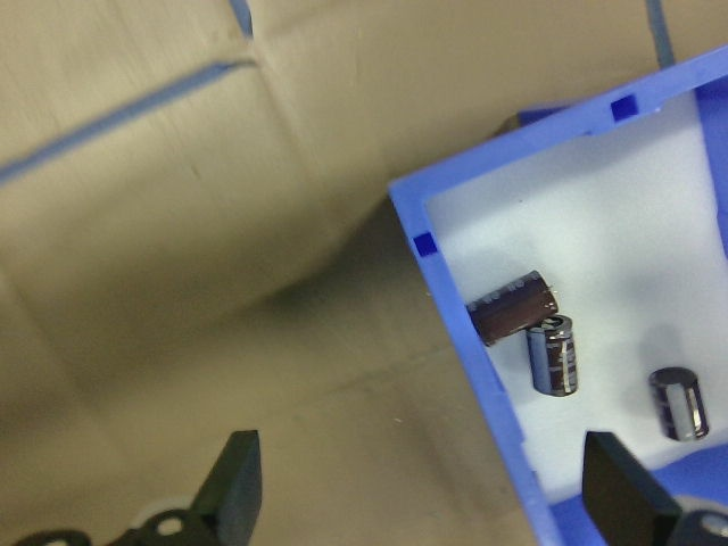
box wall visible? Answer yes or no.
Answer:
Yes.
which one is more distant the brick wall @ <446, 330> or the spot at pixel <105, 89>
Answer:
This image doesn't seem to have a brick wall in it.
